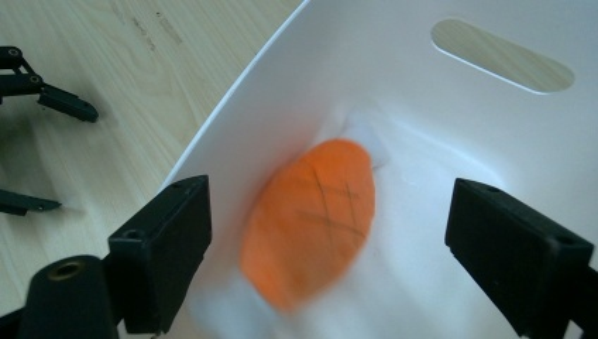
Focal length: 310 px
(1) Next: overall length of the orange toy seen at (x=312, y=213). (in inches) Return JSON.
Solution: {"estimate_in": 4.4}
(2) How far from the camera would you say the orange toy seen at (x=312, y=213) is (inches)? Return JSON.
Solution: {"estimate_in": 7.8}
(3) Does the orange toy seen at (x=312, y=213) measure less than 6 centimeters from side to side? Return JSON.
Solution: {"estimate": false}
